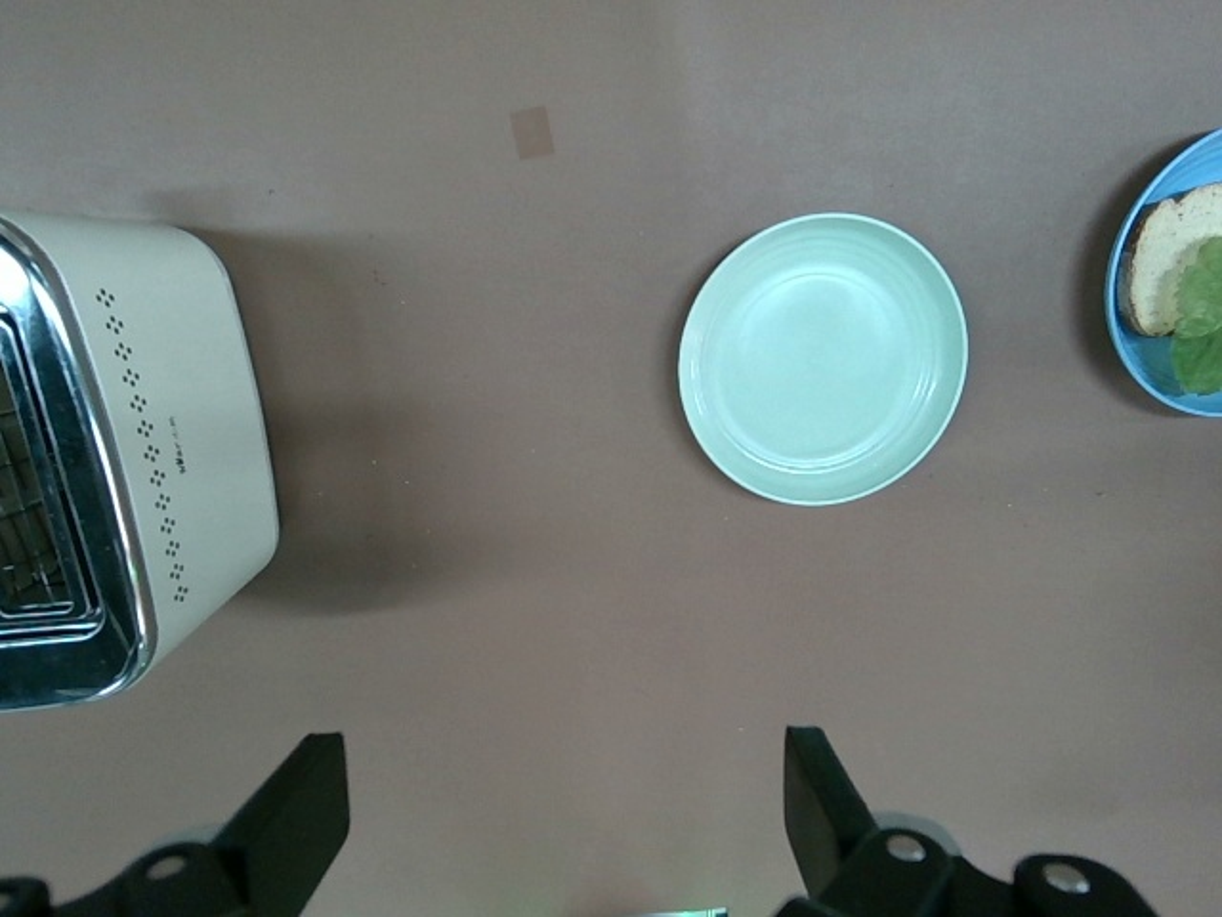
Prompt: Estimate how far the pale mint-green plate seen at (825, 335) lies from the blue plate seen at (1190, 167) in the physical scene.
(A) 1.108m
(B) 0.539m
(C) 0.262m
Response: (C) 0.262m

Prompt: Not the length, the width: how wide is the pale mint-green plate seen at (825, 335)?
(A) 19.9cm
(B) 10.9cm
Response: (A) 19.9cm

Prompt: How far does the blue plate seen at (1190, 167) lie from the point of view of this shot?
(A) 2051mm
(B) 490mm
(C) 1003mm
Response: (B) 490mm

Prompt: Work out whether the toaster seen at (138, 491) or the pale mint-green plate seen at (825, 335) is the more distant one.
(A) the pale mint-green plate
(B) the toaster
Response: (A) the pale mint-green plate

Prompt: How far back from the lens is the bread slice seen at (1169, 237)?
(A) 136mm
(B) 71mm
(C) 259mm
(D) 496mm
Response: (D) 496mm

